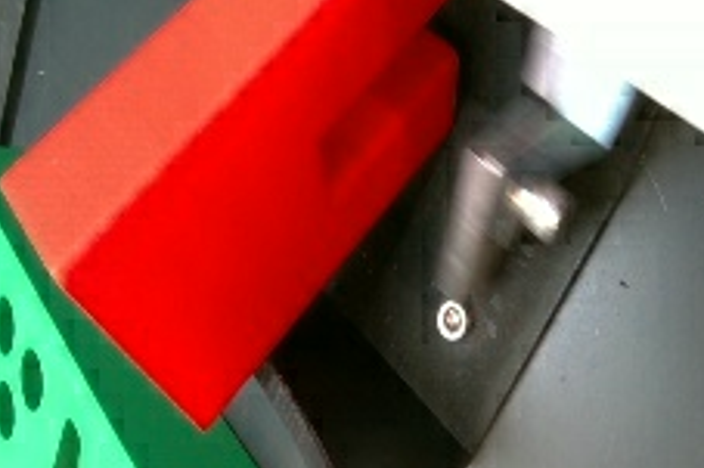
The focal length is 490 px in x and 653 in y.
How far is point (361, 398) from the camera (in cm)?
14.4
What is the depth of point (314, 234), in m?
0.12
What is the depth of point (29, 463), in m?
0.22
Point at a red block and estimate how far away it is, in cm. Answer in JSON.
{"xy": [203, 196], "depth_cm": 8.7}
